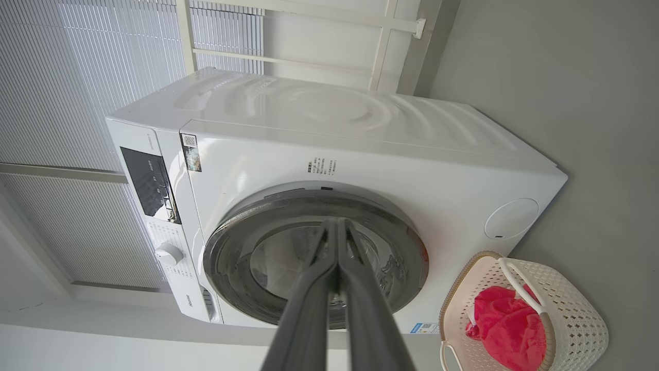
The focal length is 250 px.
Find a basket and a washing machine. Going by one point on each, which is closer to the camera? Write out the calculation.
Basket: at (576, 309), depth: about 32.3 cm
Washing machine: at (360, 154), depth: about 40.1 cm
Depths: 32.3 < 40.1
Answer: basket
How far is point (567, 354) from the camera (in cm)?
28.8
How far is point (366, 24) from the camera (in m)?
1.021
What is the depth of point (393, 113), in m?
0.556
